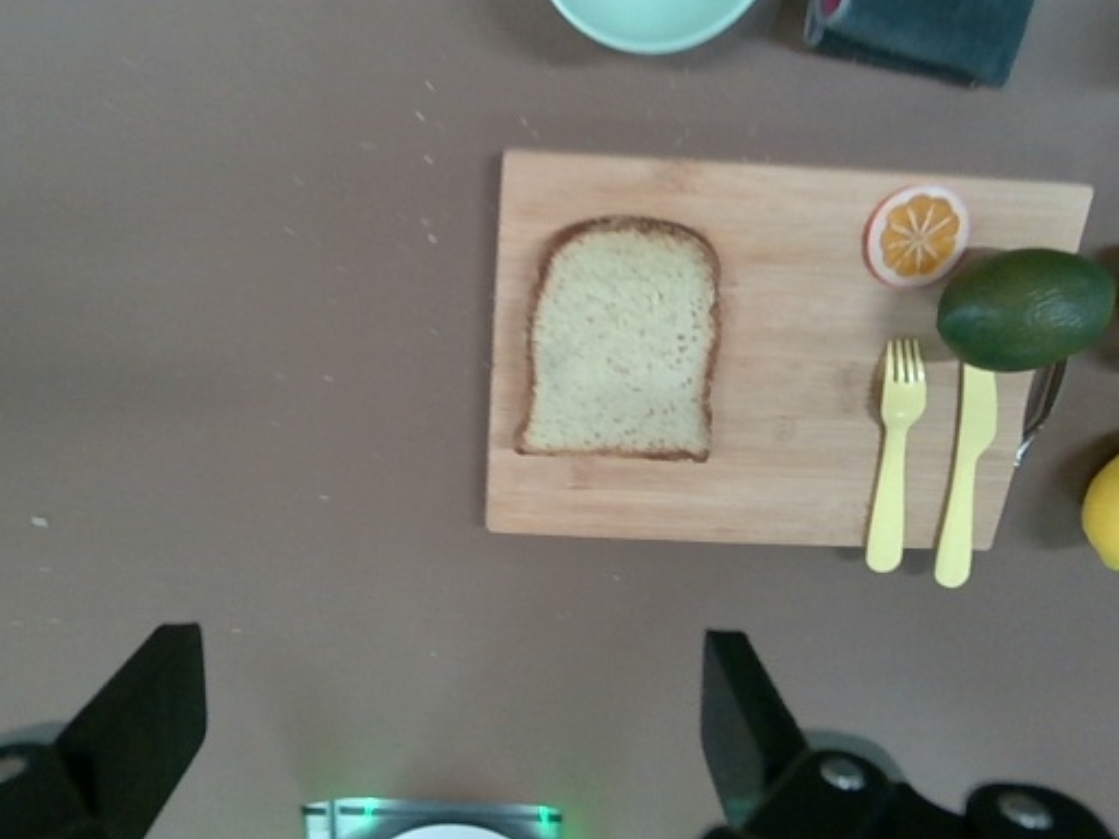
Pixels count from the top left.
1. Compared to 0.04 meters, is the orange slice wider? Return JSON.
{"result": true}
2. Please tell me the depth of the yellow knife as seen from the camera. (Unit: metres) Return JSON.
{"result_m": 0.498}
